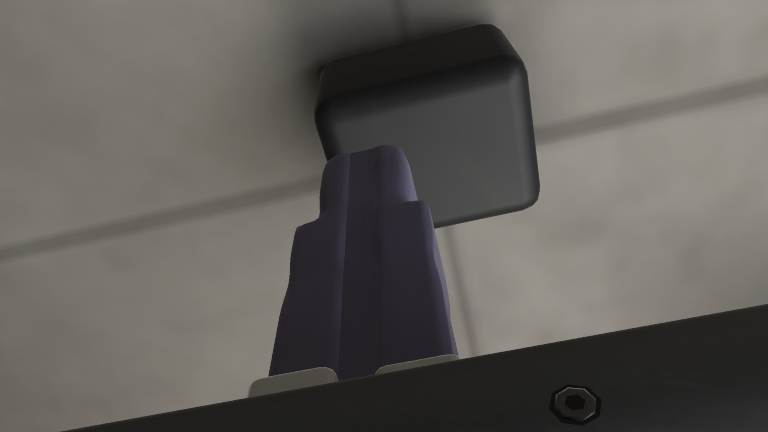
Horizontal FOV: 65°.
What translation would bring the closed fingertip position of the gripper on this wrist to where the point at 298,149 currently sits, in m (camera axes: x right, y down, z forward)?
(-0.053, -0.035, 0.241)

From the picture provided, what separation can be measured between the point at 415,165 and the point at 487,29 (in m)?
0.089

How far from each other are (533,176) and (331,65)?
0.424 feet

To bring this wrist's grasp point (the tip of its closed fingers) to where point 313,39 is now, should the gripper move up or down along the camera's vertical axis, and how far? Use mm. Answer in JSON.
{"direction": "up", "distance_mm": 96}

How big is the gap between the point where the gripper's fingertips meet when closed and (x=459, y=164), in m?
0.166

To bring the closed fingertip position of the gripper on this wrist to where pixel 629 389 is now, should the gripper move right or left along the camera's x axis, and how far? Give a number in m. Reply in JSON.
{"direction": "right", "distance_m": 0.027}

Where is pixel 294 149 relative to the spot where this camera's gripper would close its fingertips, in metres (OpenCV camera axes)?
(-0.055, -0.035, 0.241)

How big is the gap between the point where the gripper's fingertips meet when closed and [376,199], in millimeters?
28

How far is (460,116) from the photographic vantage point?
298 mm

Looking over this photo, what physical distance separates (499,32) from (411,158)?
0.293 feet

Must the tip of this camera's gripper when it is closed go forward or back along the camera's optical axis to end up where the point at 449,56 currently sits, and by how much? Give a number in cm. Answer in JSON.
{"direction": "forward", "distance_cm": 15.6}

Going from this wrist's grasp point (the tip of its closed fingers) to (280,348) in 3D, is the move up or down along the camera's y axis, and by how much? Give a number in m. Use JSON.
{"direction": "down", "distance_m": 0.029}

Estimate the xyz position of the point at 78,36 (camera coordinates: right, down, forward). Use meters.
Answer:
(-0.178, -0.105, 0.352)

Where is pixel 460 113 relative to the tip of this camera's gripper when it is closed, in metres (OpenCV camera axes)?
(0.041, -0.042, 0.145)

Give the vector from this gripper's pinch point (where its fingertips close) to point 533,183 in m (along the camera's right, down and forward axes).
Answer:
(0.083, -0.009, 0.170)

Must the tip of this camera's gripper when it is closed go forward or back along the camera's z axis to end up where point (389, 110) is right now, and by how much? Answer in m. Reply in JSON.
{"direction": "forward", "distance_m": 0.143}

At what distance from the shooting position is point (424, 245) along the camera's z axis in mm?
107

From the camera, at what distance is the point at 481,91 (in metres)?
0.292

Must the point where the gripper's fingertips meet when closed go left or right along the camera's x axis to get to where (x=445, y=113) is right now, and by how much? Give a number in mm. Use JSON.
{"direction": "right", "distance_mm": 33}

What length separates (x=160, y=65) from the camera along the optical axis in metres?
0.362
